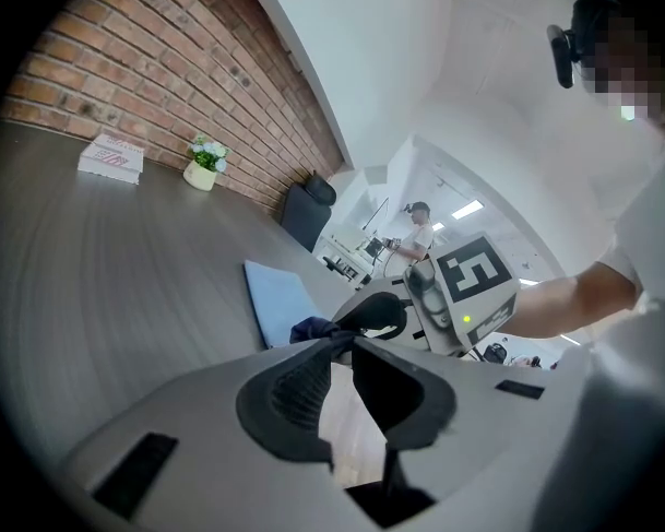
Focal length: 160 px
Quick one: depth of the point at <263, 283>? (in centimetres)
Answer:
33 centimetres
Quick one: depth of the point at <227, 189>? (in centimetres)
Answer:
71 centimetres
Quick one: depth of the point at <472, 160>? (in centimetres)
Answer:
108 centimetres
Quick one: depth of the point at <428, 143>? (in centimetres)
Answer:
122 centimetres
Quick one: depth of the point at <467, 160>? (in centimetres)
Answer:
110 centimetres
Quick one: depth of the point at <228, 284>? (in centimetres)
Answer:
27 centimetres
